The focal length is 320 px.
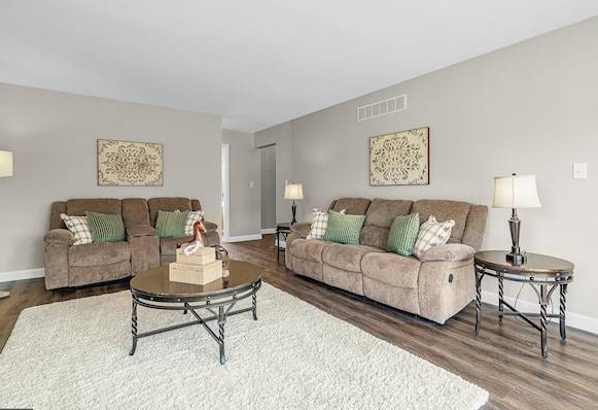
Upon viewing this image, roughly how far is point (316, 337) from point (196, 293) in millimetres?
983

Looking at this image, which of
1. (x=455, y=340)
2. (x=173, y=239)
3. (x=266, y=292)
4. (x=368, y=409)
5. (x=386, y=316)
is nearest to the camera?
(x=368, y=409)

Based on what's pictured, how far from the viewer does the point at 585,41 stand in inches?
102

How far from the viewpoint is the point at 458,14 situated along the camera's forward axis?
2.46 metres

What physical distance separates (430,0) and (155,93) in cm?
347

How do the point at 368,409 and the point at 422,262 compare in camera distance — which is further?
the point at 422,262

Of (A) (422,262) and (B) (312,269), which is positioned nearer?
(A) (422,262)

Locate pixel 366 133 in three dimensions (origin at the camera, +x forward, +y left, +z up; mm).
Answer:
(4406, -931, 985)

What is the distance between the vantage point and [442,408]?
63.2 inches

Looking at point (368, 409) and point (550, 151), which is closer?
point (368, 409)

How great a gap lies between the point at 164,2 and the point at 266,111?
9.91 ft

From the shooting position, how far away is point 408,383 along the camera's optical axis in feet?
5.90

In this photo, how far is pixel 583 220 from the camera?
2.62 m

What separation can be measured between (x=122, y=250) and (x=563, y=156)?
14.7 feet

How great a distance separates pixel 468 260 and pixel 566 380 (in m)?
1.06

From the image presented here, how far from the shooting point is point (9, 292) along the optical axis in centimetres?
339

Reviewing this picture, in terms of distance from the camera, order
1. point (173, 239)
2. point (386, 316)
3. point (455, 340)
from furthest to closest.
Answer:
point (173, 239)
point (386, 316)
point (455, 340)

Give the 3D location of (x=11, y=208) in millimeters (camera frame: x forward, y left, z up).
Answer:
(3825, 3571, -45)

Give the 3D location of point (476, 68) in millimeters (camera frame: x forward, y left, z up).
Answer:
(3253, -1775, 1370)

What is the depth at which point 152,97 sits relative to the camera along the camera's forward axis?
4.42m

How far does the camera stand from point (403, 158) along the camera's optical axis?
393cm

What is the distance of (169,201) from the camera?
4791 millimetres

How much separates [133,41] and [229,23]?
957 mm
